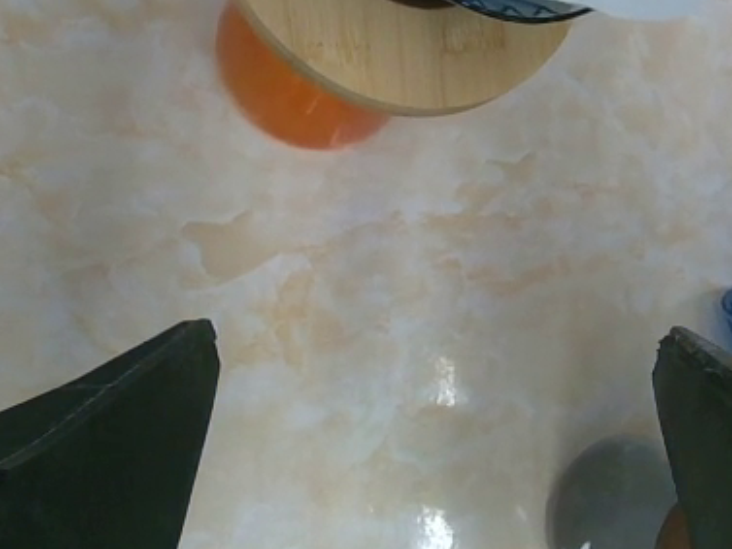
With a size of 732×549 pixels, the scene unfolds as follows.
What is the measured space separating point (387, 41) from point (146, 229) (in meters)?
0.161

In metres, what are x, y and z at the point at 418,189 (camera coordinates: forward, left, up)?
(0.369, -0.026, 0.042)

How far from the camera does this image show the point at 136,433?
0.115m

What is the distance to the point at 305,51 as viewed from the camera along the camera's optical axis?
0.212 metres

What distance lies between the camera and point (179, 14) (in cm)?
34.2

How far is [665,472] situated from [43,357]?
30.6 cm

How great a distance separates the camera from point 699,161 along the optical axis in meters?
0.415

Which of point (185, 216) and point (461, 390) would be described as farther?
point (461, 390)

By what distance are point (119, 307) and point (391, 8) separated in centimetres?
18.2

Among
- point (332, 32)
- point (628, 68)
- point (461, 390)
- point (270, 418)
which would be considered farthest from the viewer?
point (628, 68)

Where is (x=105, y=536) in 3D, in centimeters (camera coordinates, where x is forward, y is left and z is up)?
(10.6, 3.5, -3.5)

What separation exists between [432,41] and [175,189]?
0.522 ft

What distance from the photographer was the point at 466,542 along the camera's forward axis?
366mm

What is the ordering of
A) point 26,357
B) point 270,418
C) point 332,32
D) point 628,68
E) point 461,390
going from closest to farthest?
point 332,32, point 26,357, point 270,418, point 461,390, point 628,68

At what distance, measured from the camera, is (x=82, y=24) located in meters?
0.331

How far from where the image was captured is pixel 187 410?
0.452ft

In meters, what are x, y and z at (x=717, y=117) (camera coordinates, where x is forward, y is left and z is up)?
(0.420, -0.203, 0.091)

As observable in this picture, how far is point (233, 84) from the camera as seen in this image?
34.5 cm

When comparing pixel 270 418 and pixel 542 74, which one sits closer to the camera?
pixel 270 418

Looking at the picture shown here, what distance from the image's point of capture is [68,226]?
32.6 cm

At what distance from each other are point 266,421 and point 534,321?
0.463 ft

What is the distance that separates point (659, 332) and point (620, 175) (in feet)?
0.288

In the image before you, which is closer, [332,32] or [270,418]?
[332,32]
